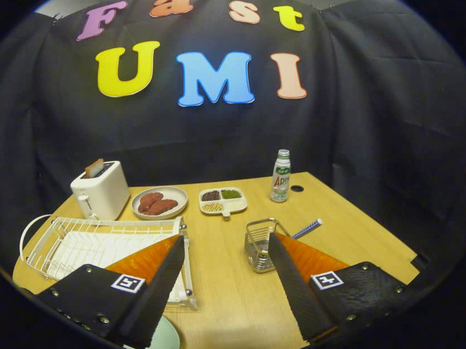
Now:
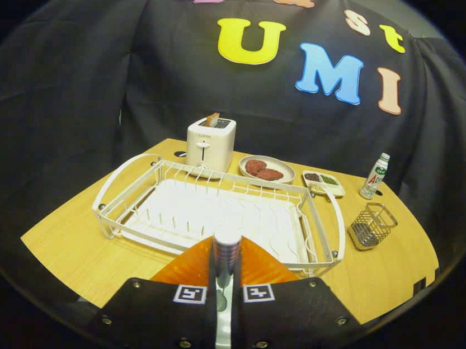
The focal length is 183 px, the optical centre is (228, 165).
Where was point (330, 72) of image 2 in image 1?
[213, 77]
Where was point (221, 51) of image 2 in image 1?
[101, 89]
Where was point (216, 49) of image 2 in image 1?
[97, 88]
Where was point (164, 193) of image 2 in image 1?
[68, 245]
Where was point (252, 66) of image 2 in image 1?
[132, 96]
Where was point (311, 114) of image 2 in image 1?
[201, 127]
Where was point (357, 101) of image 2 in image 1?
[251, 98]
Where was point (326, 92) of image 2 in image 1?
[213, 99]
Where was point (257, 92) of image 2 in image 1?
[140, 121]
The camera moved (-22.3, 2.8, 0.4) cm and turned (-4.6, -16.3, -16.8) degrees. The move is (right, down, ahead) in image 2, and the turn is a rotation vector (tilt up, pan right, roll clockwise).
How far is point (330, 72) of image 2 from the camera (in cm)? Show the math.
Match in image 1: (213, 77)
Lens distortion: too large to triangulate
Depth ≈ 69.2 cm
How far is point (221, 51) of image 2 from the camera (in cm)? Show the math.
Match in image 1: (101, 89)
Lens distortion: too large to triangulate
Depth ≈ 73.2 cm
